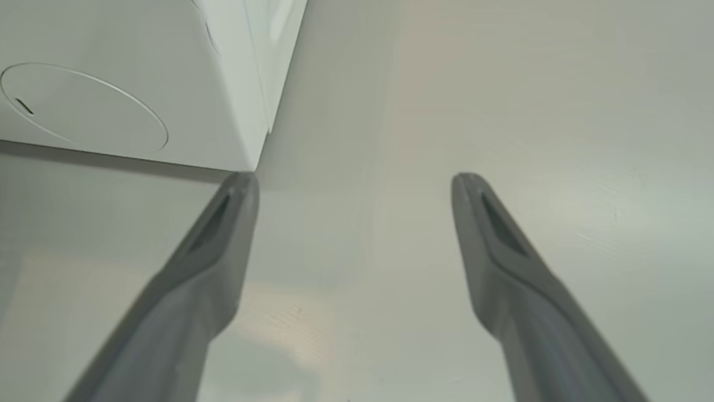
nearer the camera, point (380, 42) or point (49, 386):
point (49, 386)
point (523, 322) z distance from camera (cm):
8.3
point (280, 298) or point (159, 32) nearer camera:
point (159, 32)
Euclidean point (523, 322)–point (380, 42) (cm):
46.1
depth at point (396, 296) (cm):
37.4
depth at point (429, 315) (cm):
36.8
